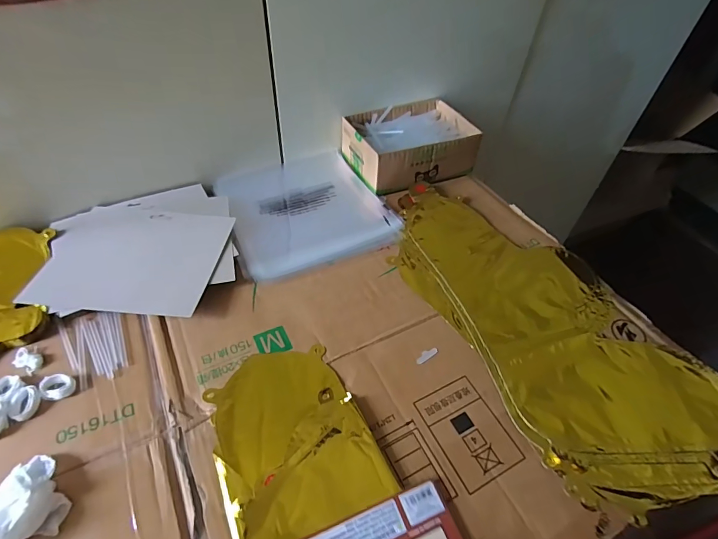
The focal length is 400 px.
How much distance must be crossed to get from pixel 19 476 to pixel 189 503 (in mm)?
135

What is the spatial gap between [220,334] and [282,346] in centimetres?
6.9

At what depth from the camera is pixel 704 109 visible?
1295 millimetres

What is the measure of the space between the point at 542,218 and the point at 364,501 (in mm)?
1299

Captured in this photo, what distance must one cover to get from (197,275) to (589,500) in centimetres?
46.0

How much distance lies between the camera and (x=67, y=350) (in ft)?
1.364

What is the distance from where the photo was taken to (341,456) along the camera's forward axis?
35.3 cm

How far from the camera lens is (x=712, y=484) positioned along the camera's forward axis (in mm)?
368

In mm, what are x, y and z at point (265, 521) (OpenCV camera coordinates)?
(-75, 201, 319)

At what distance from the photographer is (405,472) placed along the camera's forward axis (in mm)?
355

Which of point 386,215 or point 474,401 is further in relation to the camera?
point 386,215

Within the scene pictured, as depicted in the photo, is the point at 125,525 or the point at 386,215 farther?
the point at 386,215

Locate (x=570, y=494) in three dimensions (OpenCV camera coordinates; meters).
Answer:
(0.185, 0.197, 0.352)

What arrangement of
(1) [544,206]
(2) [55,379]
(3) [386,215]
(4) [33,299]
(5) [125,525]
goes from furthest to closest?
(1) [544,206] > (3) [386,215] > (4) [33,299] > (2) [55,379] > (5) [125,525]

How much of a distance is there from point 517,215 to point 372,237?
23.3 centimetres

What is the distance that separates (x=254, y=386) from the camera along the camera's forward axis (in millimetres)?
394

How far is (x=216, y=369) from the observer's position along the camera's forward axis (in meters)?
0.406

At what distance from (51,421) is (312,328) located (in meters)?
0.254

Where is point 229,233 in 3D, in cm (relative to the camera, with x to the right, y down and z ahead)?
(-17.1, -4.8, 52.8)

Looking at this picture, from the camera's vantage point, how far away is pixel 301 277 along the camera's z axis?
19.51 inches

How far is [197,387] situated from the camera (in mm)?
393

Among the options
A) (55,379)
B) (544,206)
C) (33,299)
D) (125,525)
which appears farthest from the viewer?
(544,206)

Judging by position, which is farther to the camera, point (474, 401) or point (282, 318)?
point (282, 318)
